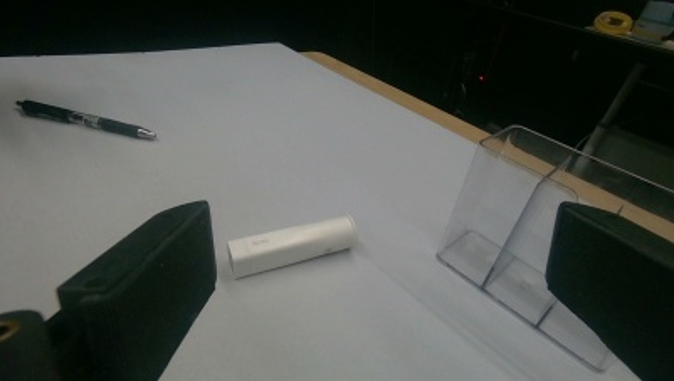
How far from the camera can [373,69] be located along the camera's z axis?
1644 millimetres

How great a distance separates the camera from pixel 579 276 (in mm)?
80

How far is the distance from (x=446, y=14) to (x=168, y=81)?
1427 mm

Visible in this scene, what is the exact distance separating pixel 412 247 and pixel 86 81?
44.0cm

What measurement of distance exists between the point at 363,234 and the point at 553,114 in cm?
180.0

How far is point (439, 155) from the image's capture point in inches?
16.84

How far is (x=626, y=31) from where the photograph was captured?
103.1 centimetres

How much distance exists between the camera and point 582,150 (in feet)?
5.392

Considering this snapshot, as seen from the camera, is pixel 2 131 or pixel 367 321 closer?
pixel 367 321

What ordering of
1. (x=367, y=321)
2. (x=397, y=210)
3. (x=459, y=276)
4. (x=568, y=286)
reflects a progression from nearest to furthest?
(x=568, y=286) → (x=367, y=321) → (x=459, y=276) → (x=397, y=210)

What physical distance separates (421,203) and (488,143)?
0.382 feet

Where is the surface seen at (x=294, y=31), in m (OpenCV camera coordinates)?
(-0.136, -0.520, 1.190)

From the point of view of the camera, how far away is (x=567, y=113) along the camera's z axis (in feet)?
5.489

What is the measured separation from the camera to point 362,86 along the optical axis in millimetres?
641

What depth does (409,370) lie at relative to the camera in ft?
0.673

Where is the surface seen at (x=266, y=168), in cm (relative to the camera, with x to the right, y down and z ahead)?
(-6.8, -2.1, 35.2)

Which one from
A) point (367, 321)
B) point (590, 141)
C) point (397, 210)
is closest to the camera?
point (367, 321)

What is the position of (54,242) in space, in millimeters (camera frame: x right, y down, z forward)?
(-188, 35, 243)

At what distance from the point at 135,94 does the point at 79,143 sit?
0.122 meters

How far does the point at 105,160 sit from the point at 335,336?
26.0cm

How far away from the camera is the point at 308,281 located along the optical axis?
248 mm

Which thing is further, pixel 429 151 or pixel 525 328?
pixel 429 151

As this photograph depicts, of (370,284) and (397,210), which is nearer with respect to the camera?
(370,284)
